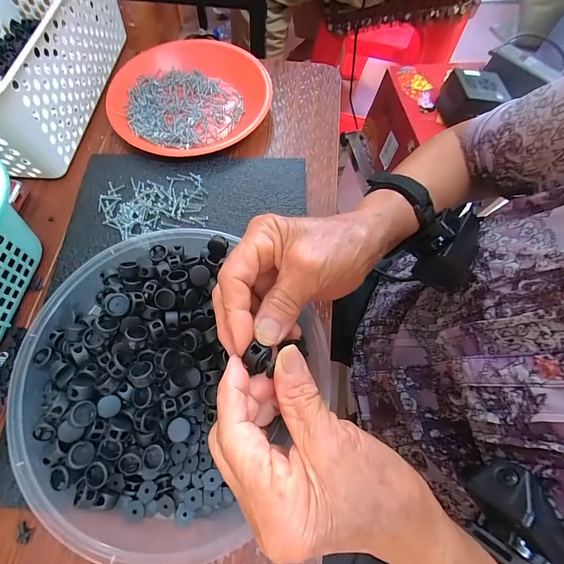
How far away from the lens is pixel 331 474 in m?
0.138

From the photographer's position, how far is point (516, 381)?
0.740 ft

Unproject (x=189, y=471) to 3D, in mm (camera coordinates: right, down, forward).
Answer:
(-70, 139, 224)

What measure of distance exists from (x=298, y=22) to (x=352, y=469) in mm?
882

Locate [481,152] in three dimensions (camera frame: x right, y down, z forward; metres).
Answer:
(0.170, -0.112, 0.272)

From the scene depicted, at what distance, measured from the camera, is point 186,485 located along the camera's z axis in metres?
0.221

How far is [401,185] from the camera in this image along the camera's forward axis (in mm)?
252

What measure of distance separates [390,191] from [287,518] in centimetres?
22.2

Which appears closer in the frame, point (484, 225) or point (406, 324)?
point (484, 225)

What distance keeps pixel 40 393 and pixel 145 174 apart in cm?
23.3

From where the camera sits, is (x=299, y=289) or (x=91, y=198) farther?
(x=91, y=198)

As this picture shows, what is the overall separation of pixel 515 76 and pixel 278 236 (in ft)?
1.756

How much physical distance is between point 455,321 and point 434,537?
0.179 metres

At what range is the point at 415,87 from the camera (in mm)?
528

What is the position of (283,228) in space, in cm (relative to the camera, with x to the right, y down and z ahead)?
(0.0, -3.5, 19.3)

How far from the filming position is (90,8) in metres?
0.312

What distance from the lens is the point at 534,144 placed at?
23.8cm

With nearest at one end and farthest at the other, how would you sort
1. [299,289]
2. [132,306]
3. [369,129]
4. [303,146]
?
[299,289], [132,306], [303,146], [369,129]

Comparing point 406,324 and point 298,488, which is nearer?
point 298,488

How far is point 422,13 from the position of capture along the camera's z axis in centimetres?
62.1

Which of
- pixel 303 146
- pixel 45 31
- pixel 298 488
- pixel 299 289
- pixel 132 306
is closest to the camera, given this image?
pixel 298 488

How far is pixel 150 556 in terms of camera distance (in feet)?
0.620

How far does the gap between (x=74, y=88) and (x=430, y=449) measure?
1.690 feet
